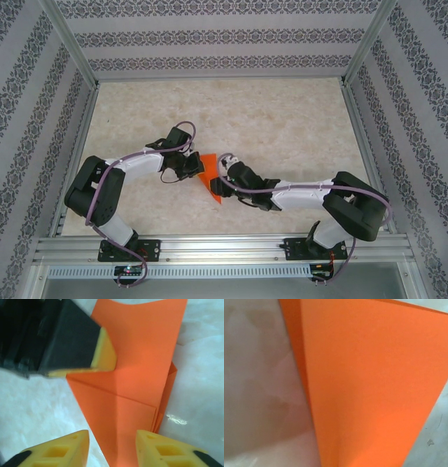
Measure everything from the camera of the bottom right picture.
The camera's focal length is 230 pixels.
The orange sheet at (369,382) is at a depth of 11.1 centimetres.
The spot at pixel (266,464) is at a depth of 10.5 centimetres.
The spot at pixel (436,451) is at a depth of 20.8 centimetres.
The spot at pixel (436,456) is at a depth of 21.2 centimetres.
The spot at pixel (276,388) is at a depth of 9.5 centimetres.
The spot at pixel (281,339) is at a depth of 8.9 centimetres.
